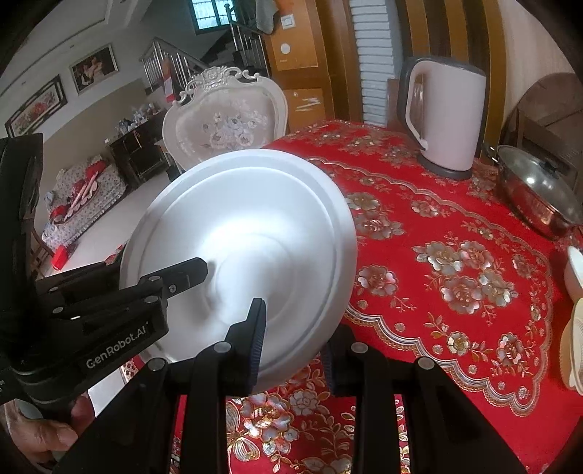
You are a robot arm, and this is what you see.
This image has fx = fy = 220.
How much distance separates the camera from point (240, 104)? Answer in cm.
It's 68.5 cm away.
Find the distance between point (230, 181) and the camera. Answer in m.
Around 0.151 m.
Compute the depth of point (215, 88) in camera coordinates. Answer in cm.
It's roughly 62.7 cm from the lens.
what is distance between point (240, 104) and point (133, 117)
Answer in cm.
About 327.3 cm.
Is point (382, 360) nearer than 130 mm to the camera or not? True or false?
true
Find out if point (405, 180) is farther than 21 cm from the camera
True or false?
true
